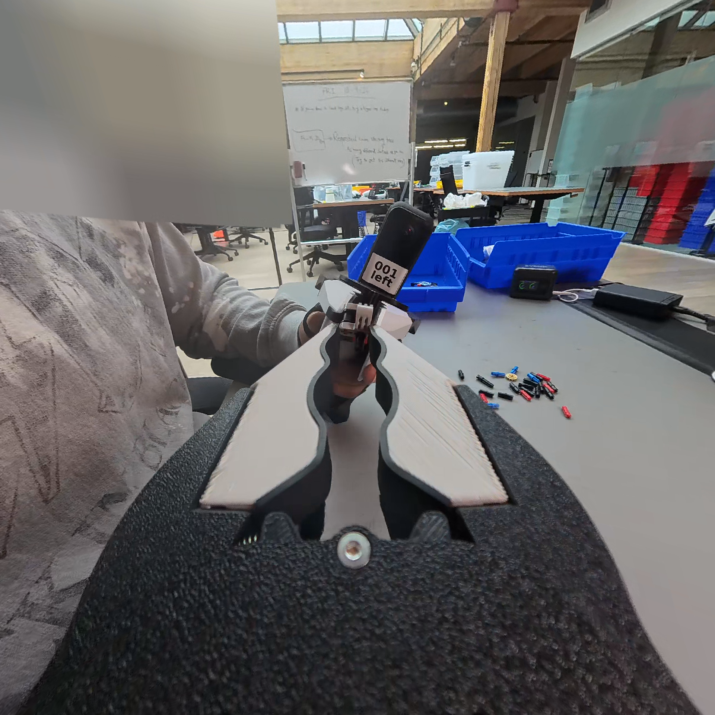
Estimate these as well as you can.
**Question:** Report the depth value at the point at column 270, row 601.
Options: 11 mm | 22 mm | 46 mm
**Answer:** 46 mm

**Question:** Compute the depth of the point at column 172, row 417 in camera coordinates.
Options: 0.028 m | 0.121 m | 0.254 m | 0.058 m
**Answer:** 0.254 m

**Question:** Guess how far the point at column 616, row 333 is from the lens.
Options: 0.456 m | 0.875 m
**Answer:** 0.456 m

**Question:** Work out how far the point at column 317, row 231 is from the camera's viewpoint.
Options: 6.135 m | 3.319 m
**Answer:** 3.319 m

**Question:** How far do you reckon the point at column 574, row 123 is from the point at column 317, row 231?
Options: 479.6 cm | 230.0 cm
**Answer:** 479.6 cm

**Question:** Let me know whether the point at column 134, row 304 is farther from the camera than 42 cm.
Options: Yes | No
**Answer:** No

